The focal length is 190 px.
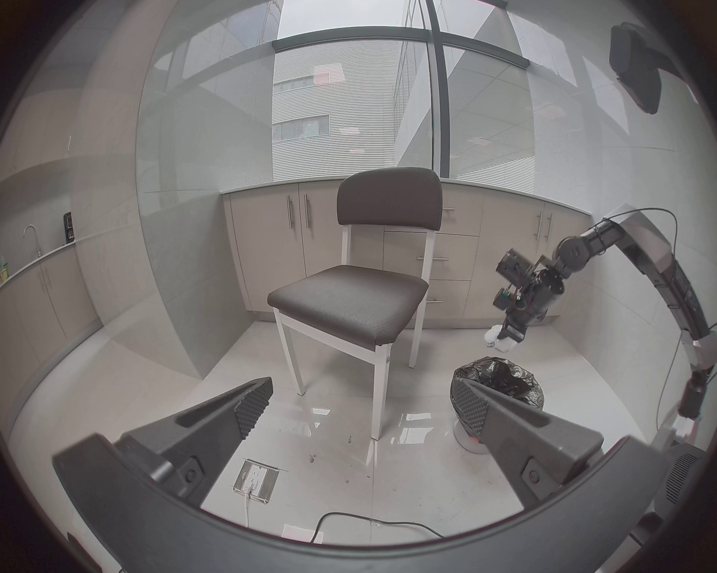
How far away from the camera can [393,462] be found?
0.455 meters

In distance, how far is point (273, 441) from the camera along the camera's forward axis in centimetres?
50.6

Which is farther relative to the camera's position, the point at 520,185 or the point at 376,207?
the point at 520,185

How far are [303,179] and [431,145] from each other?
0.914 m

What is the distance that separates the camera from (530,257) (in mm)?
810

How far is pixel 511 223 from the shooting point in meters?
0.748

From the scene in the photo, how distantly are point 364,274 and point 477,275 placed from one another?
0.612 meters

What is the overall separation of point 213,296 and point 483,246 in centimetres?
130.0

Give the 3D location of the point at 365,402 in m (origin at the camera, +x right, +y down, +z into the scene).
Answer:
(0.024, 0.438, 0.670)

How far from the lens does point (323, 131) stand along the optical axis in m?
1.079

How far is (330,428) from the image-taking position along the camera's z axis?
0.567 meters

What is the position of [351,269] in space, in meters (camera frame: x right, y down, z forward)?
(-0.026, -0.065, 0.707)

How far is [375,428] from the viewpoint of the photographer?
0.504 m

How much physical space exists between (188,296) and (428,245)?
94.7 centimetres

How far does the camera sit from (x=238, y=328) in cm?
98.2

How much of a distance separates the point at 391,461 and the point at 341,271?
648 millimetres

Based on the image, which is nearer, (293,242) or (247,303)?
(293,242)

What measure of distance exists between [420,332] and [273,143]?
1549mm

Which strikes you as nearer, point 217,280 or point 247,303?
point 217,280

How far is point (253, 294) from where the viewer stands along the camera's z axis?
1.010 metres

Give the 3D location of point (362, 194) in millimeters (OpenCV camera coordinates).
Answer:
(14, -330, 649)

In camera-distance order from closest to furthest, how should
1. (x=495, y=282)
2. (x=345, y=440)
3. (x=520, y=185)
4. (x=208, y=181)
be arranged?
(x=345, y=440)
(x=208, y=181)
(x=495, y=282)
(x=520, y=185)

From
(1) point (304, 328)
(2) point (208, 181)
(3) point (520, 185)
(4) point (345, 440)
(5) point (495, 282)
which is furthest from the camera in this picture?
(3) point (520, 185)
